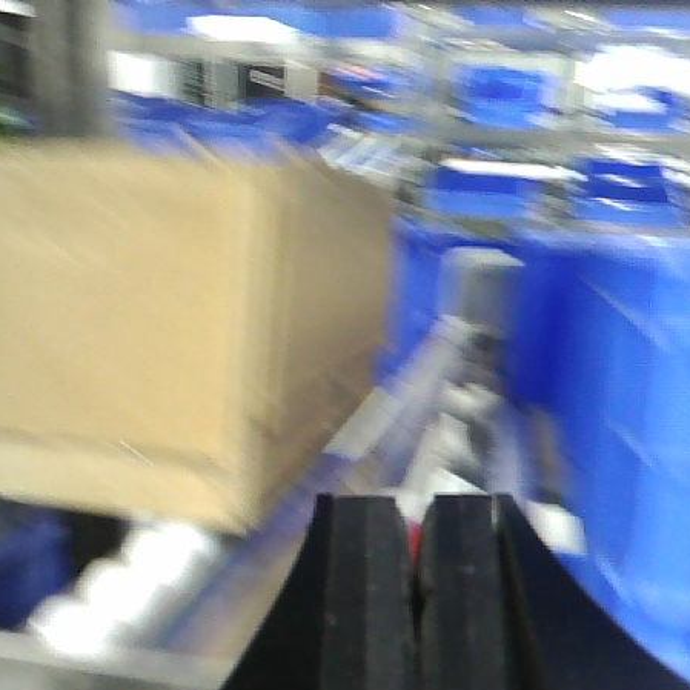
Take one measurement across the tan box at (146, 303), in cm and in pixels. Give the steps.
True size ≈ 18.4 cm
Edges: (131, 511), (158, 157)
Apparent size = √((158 - 131)² + (511 - 157)²) = 355 px
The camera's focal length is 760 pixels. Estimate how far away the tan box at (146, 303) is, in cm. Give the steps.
Depth = focal length × true size / apparent size = 760 × 18.4 / 355 = 39.4 cm
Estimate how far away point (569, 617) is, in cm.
8.2
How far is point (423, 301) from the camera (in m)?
0.889
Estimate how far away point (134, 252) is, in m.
0.373
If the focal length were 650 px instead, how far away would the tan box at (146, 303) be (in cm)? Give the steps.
Depth = focal length × true size / apparent size = 650 × 18.4 / 355 = 33.7 cm
